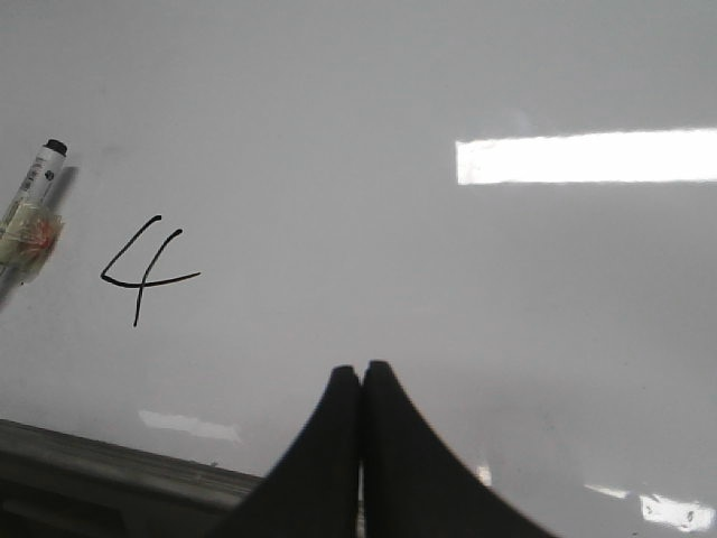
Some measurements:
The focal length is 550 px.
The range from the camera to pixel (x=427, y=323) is 29.3cm.
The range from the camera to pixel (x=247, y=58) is 39.5cm.
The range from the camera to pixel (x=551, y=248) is 28.4cm.
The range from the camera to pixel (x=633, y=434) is 24.6cm.
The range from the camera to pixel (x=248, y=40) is 40.0cm.
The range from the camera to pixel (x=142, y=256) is 36.7cm.
